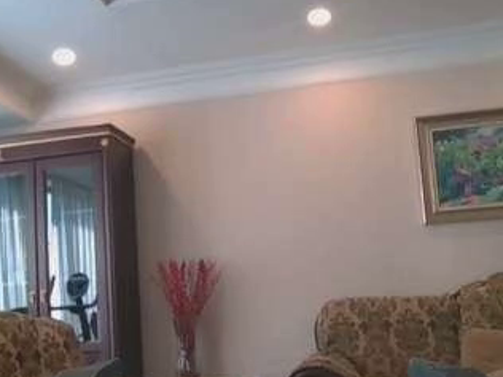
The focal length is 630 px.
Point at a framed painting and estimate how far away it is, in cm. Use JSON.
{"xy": [492, 164], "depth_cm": 360.0}
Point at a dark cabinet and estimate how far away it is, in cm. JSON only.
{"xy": [18, 248], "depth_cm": 377.7}
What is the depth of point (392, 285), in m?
3.656
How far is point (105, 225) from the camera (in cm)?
364.6
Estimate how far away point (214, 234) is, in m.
3.915
